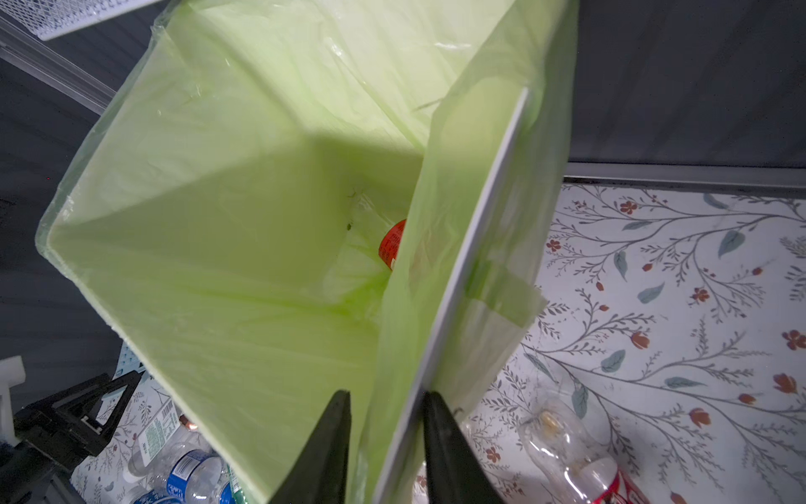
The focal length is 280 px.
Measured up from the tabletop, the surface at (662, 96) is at 96 mm.
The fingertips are 304 mm off the tabletop.
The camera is 402 mm above the tabletop.
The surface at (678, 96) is 95 mm above the tabletop.
